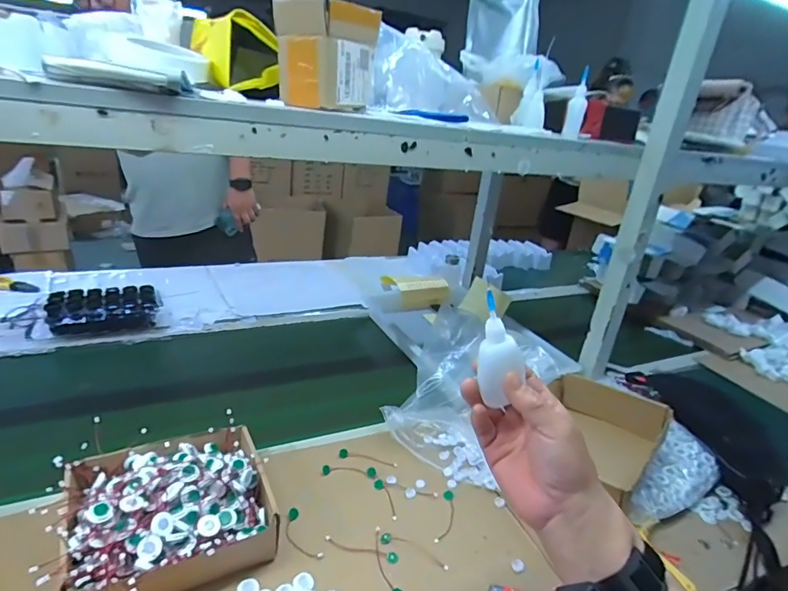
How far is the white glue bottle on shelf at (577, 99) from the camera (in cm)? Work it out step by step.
Edges: (587, 65), (569, 139)
Physical size ≈ 12.6 cm
Size in the image = sqrt((587 - 569)^2 + (139 - 65)^2) = 76 px
Focal length ≈ 470 px
Distance = focal length * physical size / size in the image = 470 * 12.6 / 76 = 77.9 cm
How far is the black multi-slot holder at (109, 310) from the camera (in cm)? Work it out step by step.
Edges: (44, 310), (161, 303)
Physical size ≈ 24.9 cm
Size in the image = sqrt((161 - 44)^2 + (310 - 303)^2) = 117 px
Distance = focal length * physical size / size in the image = 470 * 24.9 / 117 = 100.0 cm
